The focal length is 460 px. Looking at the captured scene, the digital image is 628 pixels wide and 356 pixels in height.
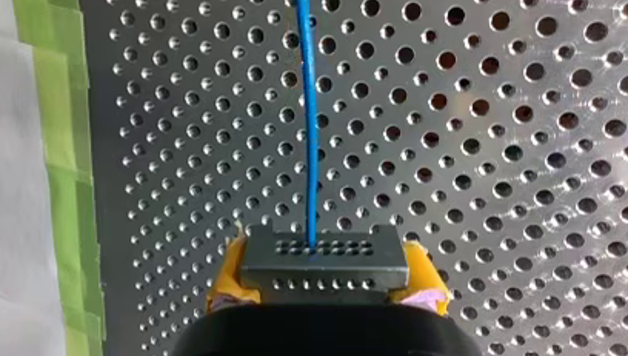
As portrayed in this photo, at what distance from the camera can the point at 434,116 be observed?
239 mm

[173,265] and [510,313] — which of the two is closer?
[510,313]

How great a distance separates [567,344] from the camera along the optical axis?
0.263 meters

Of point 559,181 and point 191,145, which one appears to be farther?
point 191,145

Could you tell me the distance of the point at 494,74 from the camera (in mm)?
223

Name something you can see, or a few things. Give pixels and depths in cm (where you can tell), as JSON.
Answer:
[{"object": "perforated table", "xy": [488, 145], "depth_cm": 23.6}, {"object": "grey connector", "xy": [324, 251], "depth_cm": 11.9}, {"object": "blue cable", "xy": [310, 130]}]

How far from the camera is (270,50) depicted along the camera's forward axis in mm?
253

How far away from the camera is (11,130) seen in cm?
33.8

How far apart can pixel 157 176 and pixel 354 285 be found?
8.91 inches

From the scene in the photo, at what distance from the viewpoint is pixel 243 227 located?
0.302 meters

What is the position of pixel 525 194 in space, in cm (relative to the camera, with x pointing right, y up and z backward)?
(10.9, -0.9, -23.9)

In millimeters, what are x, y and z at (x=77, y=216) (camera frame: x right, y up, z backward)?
(-175, -29, -346)

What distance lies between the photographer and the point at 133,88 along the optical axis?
11.47 inches

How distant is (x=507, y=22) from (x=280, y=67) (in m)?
0.114

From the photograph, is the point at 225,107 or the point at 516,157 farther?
the point at 225,107

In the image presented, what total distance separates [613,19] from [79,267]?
38.2 centimetres

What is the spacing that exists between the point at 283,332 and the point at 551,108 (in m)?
0.193

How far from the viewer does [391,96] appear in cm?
24.2
